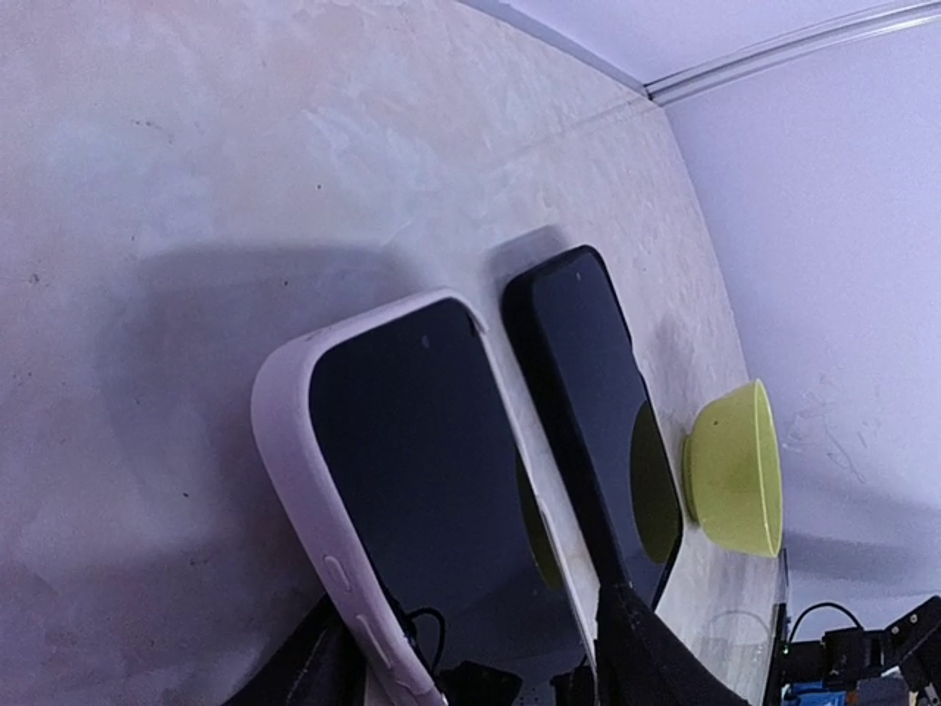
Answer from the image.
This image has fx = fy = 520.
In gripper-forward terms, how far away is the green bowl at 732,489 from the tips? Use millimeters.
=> 131 mm.
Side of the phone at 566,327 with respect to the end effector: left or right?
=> Right, that's it.
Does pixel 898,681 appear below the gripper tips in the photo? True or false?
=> True.
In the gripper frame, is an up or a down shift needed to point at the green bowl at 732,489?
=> Go down.
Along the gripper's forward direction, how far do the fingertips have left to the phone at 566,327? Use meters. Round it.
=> Looks like 0.10 m.
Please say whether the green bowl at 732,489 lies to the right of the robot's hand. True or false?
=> True.
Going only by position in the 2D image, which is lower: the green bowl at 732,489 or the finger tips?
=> In the 2D image, the finger tips appear lower than the green bowl at 732,489.
